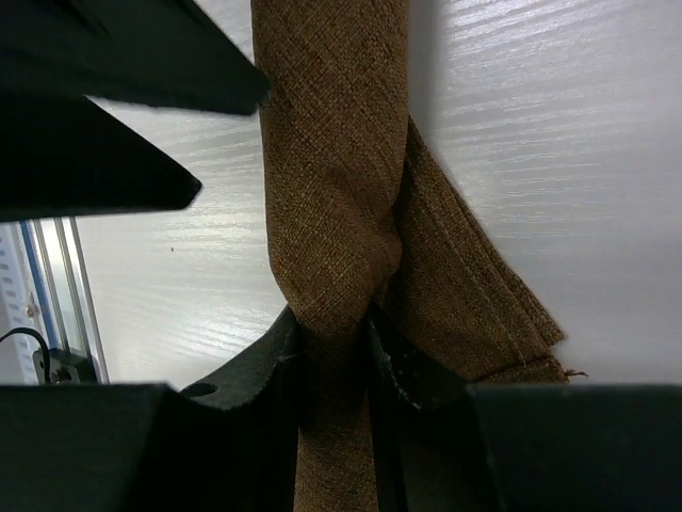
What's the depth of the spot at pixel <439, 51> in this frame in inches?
Estimated at 4.8 inches.
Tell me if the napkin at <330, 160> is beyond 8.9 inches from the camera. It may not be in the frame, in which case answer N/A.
Nope
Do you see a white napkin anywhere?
Nope
